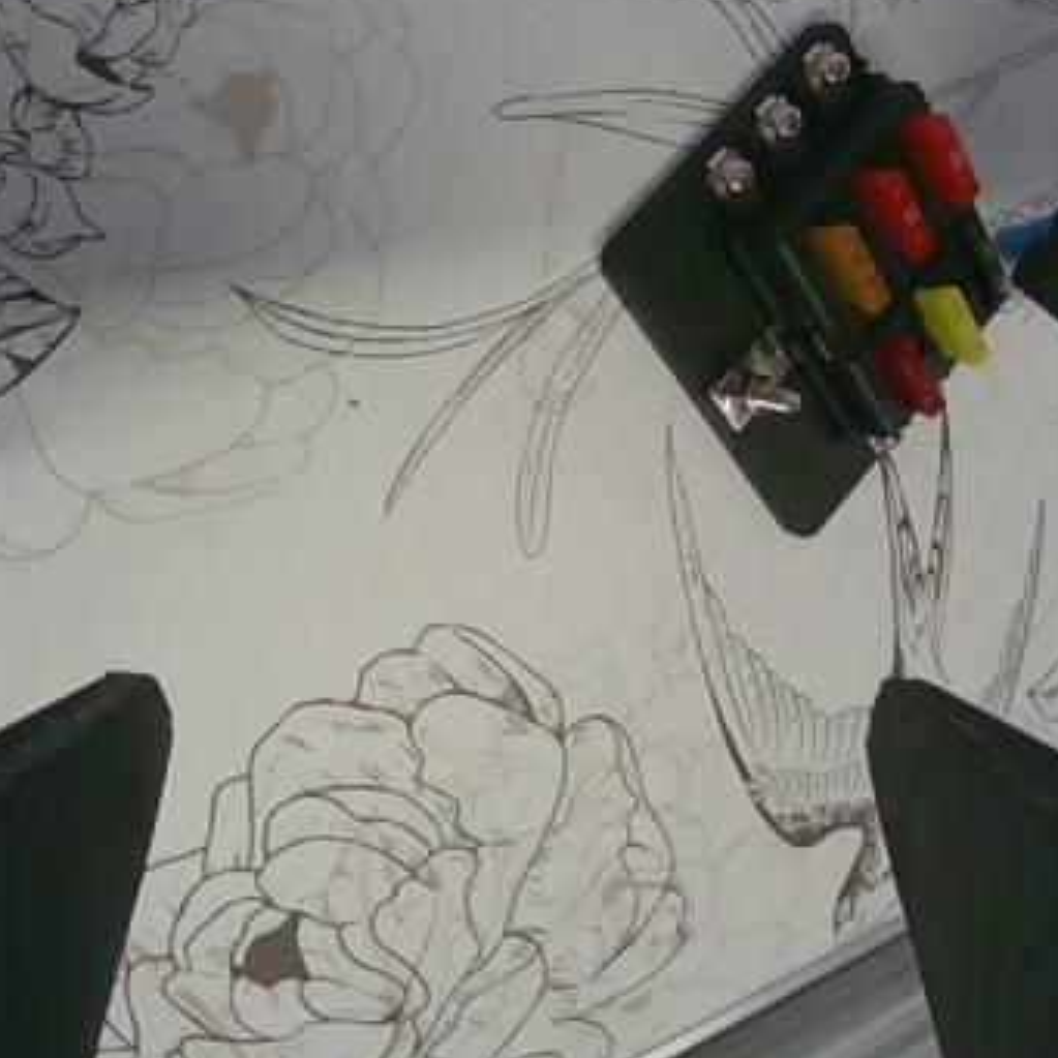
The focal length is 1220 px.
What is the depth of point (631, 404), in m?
0.244
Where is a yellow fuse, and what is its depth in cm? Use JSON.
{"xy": [842, 246], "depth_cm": 22.3}
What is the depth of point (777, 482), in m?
0.265
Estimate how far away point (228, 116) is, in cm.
18.8
